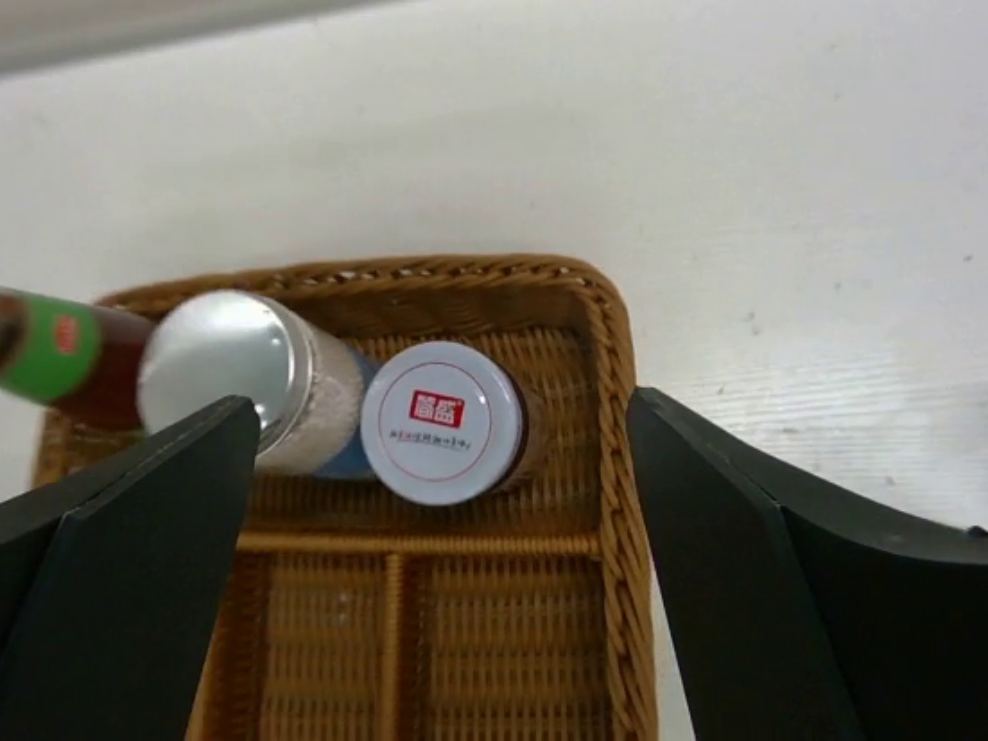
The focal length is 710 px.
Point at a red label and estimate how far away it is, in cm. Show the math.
Pixel: (431, 408)
Edges: (410, 403), (461, 413)
Size in pixels = sqrt((461 - 410)^2 + (413 - 403)^2) = 52 px
Real size: about 2.0 cm
Depth = focal length * real size / size in pixels = 710 * 2.0 / 52 = 27.3 cm
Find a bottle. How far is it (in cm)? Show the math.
Pixel: (69, 356)
Edges: (4, 388), (29, 294)
Size in pixels = sqrt((29 - 4)^2 + (388 - 294)^2) = 97 px
Real size: about 3.5 cm
Depth = focal length * real size / size in pixels = 710 * 3.5 / 97 = 25.6 cm
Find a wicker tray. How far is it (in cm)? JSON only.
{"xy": [551, 643], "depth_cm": 32.2}
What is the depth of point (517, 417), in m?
0.263
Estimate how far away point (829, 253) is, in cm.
35.6
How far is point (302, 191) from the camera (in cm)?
43.8
